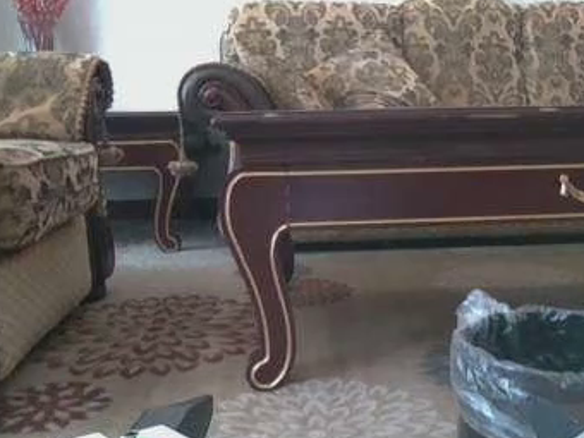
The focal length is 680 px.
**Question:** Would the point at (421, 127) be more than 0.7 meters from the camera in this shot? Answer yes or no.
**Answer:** yes

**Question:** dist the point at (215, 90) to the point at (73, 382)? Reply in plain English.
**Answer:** Roughly 1.25 meters.

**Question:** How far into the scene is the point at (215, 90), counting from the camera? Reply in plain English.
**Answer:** 2.32 meters, roughly.

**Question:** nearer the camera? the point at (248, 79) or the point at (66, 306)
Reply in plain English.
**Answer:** Pretty sure it's the point at (66, 306).

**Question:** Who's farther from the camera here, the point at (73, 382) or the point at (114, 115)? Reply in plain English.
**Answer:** The more distant is the point at (114, 115).

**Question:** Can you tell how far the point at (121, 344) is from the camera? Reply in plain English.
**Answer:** Estimated at 1.55 meters.

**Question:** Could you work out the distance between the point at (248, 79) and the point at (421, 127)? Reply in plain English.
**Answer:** That's roughly 1.27 meters.

